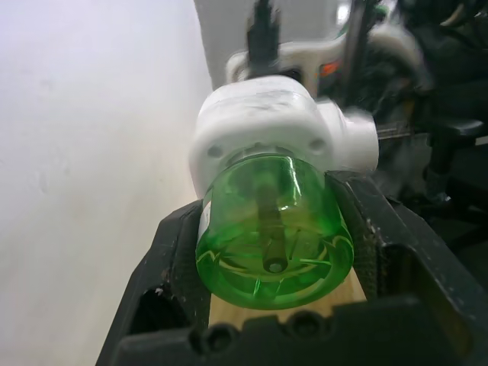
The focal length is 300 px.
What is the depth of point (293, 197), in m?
0.081
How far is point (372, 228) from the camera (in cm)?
6.7
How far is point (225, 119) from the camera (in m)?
0.101
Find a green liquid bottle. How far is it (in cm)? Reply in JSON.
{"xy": [275, 244], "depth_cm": 8.0}
